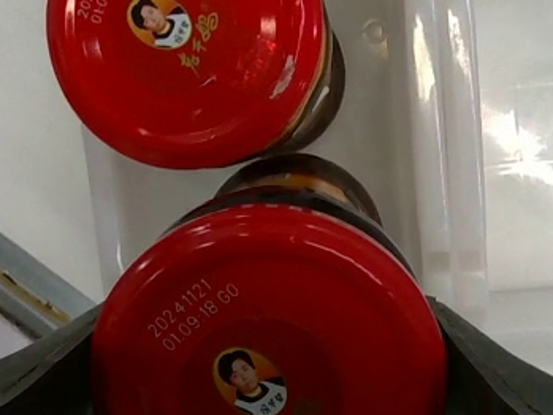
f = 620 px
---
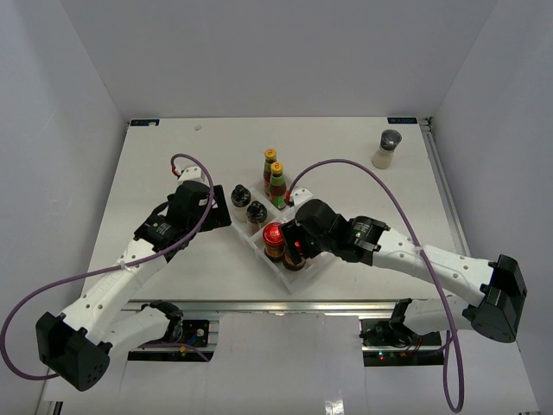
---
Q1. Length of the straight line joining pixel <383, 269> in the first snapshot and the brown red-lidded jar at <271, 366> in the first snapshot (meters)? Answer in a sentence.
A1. The 3D distance between pixel <383, 269> in the first snapshot and the brown red-lidded jar at <271, 366> in the first snapshot comes to 0.027 m.

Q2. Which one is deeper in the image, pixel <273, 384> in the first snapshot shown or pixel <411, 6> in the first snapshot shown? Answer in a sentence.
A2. In terms of distance to the camera, between pixel <411, 6> in the first snapshot shown and pixel <273, 384> in the first snapshot shown the larger belongs to pixel <411, 6> in the first snapshot shown.

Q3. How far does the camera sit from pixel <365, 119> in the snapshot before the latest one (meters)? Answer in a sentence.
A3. As far as I can tell, pixel <365, 119> in the snapshot before the latest one is 0.273 m from the camera.

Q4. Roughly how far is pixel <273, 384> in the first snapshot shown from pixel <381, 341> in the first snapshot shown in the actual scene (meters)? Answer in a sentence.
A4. Pixel <273, 384> in the first snapshot shown and pixel <381, 341> in the first snapshot shown are 0.021 m apart.

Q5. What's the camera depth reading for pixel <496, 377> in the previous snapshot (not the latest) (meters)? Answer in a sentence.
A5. The camera is separated from pixel <496, 377> in the previous snapshot (not the latest) by 0.094 m.

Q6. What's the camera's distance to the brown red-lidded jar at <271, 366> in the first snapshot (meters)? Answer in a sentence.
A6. The brown red-lidded jar at <271, 366> in the first snapshot sits 0.111 m from the camera.

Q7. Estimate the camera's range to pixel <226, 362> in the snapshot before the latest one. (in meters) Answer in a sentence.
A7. The camera sees pixel <226, 362> in the snapshot before the latest one at a depth of 0.111 m.

